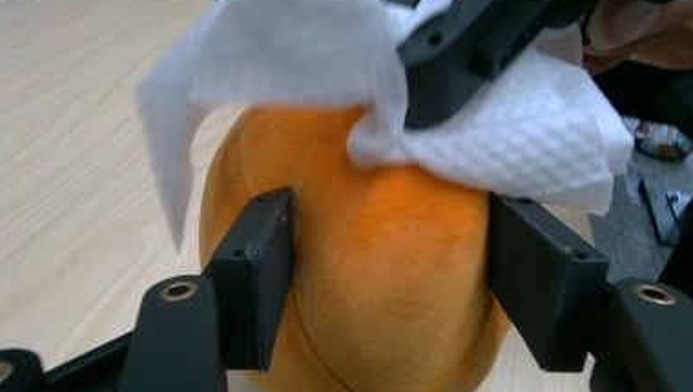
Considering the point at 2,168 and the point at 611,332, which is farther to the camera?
the point at 2,168

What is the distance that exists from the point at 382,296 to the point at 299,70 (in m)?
0.055

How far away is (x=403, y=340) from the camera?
0.096 meters

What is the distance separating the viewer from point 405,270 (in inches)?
3.73

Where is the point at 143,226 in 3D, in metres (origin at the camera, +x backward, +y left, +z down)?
(-0.216, 0.110, 0.017)

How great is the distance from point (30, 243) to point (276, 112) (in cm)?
18.0

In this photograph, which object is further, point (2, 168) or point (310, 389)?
point (2, 168)

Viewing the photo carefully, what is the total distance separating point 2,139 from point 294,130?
0.893ft

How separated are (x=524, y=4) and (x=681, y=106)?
29.1 centimetres

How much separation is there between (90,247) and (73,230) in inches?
0.67

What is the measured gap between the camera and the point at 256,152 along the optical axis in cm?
9.6

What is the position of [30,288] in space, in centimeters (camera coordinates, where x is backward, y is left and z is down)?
(-18.6, 14.7, 4.3)

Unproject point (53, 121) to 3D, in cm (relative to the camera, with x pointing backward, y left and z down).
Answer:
(-28.1, 20.7, -5.3)

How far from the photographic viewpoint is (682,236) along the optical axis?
0.377 meters

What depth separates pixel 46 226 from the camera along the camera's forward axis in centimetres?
21.3

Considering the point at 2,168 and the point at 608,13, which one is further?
the point at 2,168

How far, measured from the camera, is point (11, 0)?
43.8cm

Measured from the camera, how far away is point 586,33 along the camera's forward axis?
0.366 feet

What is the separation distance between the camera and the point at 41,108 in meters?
0.291

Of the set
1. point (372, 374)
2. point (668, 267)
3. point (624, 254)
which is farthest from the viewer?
point (624, 254)

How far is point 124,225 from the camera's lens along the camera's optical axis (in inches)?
8.50

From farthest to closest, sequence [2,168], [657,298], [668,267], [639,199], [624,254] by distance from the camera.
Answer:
[639,199]
[624,254]
[668,267]
[2,168]
[657,298]

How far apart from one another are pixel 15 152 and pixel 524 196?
30.4 cm
